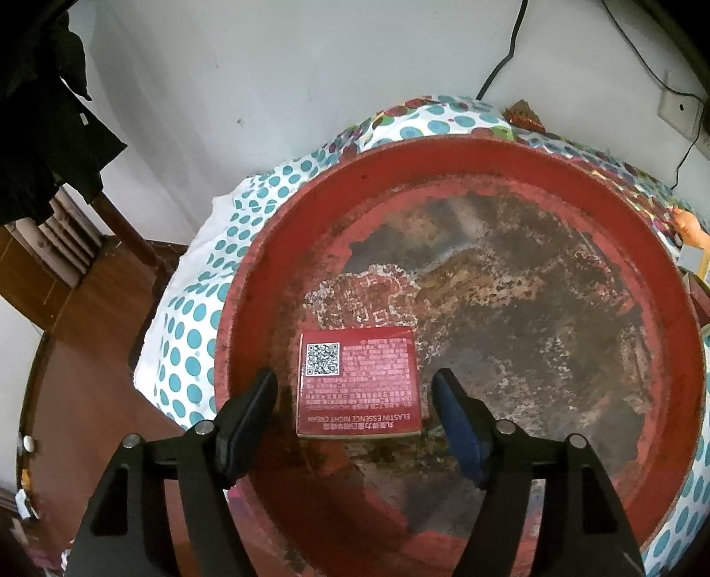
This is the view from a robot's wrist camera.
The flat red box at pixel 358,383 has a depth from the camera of 9.4 centimetres.
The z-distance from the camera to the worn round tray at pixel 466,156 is 20.0 centimetres.
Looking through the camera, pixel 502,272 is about 16.0 centimetres away.
